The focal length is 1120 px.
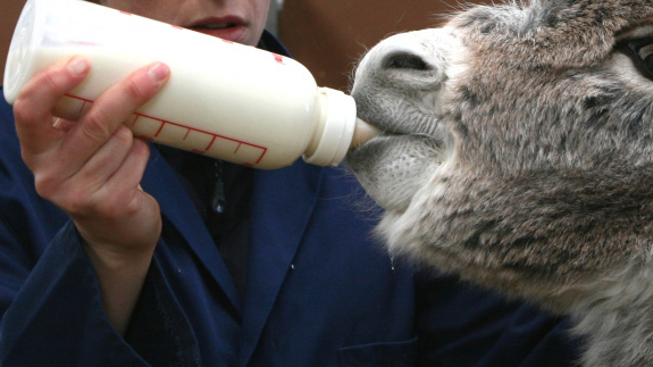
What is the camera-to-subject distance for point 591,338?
5.86 feet

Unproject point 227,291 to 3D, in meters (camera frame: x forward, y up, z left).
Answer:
(2.12, -0.20, 0.18)

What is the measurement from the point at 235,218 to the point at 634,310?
2.97 ft

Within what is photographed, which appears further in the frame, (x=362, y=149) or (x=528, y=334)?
(x=528, y=334)

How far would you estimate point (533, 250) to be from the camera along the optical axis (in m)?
1.66

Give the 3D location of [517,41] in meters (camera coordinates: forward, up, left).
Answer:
(1.76, 0.22, -0.30)

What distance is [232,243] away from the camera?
2.28m

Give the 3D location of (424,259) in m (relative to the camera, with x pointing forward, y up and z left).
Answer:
(1.74, -0.12, -0.15)

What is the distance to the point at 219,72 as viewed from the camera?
5.02 feet

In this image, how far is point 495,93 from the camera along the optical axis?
66.8 inches

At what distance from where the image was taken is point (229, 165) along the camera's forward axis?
92.2 inches

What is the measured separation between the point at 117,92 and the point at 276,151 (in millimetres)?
261

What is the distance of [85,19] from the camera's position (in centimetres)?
147

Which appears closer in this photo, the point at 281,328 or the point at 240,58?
the point at 240,58

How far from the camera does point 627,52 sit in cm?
173

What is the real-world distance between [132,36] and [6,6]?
380 cm

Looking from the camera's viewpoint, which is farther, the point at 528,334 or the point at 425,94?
the point at 528,334

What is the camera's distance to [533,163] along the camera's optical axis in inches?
65.7

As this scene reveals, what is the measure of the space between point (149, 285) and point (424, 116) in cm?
48

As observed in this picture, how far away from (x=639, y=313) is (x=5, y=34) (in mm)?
3956

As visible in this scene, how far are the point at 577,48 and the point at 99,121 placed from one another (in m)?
0.74
